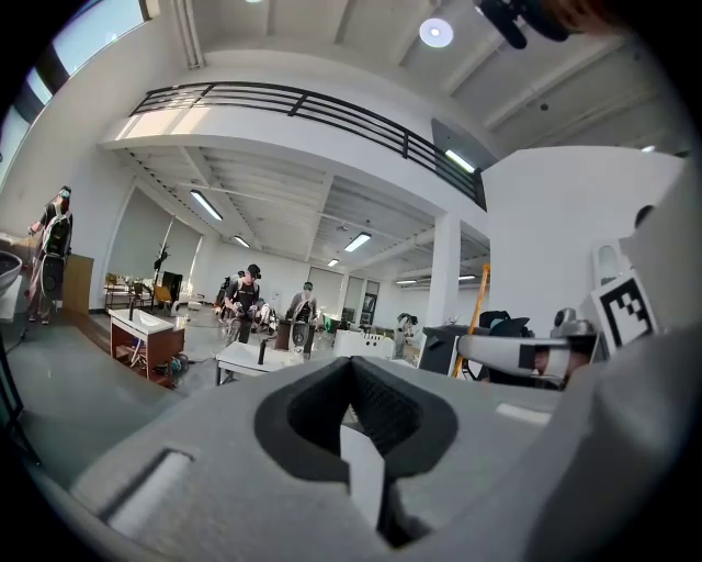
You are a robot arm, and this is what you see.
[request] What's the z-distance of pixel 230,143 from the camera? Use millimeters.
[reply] 1163 millimeters
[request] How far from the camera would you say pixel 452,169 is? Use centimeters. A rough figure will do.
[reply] 220 centimeters
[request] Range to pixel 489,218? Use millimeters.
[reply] 2118 millimeters
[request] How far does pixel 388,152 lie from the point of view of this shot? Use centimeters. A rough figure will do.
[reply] 159 centimeters
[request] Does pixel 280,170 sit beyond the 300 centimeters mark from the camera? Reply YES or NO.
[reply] NO
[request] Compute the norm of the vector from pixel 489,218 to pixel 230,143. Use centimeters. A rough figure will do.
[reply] 359 centimeters
